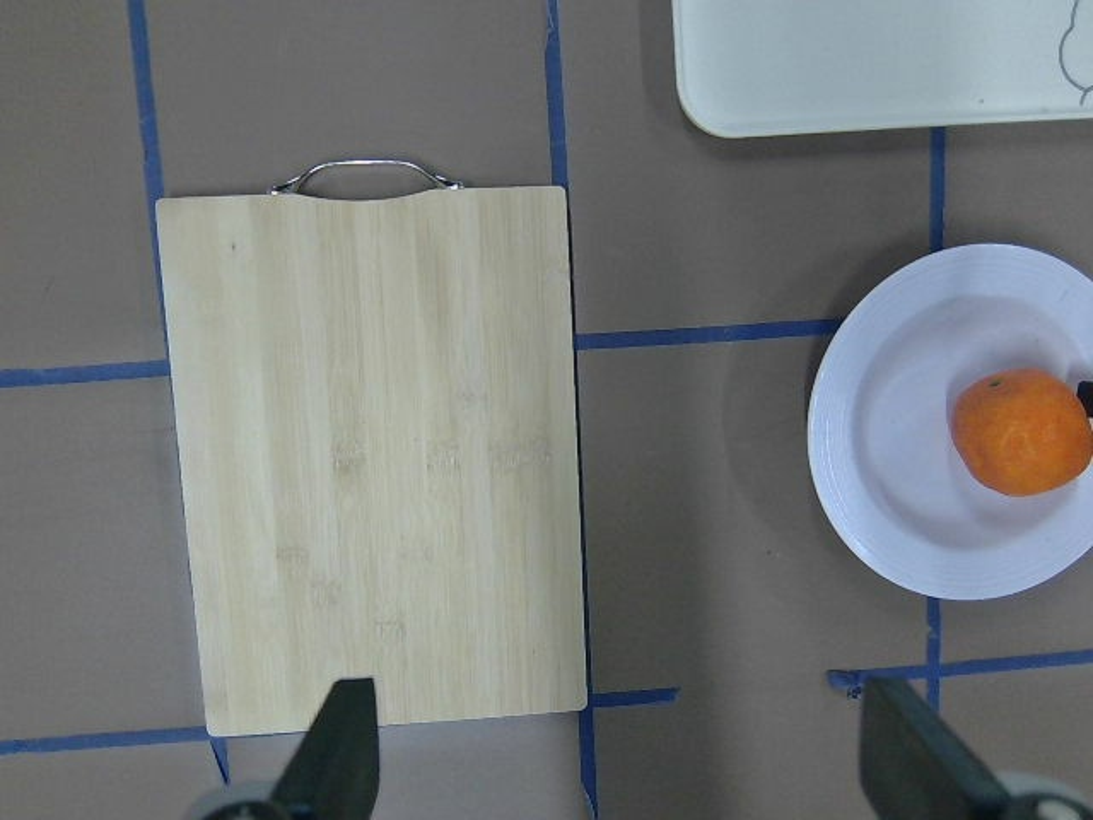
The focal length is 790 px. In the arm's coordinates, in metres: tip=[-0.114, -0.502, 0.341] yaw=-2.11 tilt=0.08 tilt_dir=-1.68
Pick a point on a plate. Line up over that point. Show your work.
Plate: pixel (969, 311)
Spot straight below the gripper: (534, 463)
Error right in the image ≈ 0.276 m
Error up in the image ≈ 0.088 m
Image right, in the arm's axes = (cos(yaw), sin(yaw)) = (cos(-2.11), sin(-2.11)) = (-0.513, -0.858)
Image up, in the arm's axes = (-sin(yaw), cos(yaw)) = (0.858, -0.513)
Move = error right × image right + error up × image up = 0.276 × (-0.513, -0.858) + 0.088 × (0.858, -0.513) = (-0.066, -0.282) m
Goal = tip + move = (-0.114, -0.502) + (-0.066, -0.282) = (-0.180, -0.784) m
Distance to move = √((-0.066)² + (-0.282)²) = 0.290 m
Lined up before the move (within 0.02 m)? 0.290 ≥ 0.02, so no
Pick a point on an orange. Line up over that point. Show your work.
Orange: pixel (1022, 434)
Spot straight below the gripper: (534, 463)
Error right in the image ≈ 0.285 m
Error up in the image ≈ 0.014 m
Image right, in the arm's axes = (cos(yaw), sin(yaw)) = (cos(-2.11), sin(-2.11)) = (-0.513, -0.858)
Image up, in the arm's axes = (-sin(yaw), cos(yaw)) = (0.858, -0.513)
Move = error right × image right + error up × image up = 0.285 × (-0.513, -0.858) + 0.014 × (0.858, -0.513) = (-0.134, -0.252) m
Goal = tip + move = (-0.114, -0.502) + (-0.134, -0.252) = (-0.248, -0.754) m
Distance to move = √((-0.134)² + (-0.252)²) = 0.285 m
Lined up before the move (within 0.02 m)? 0.285 ≥ 0.02, so no
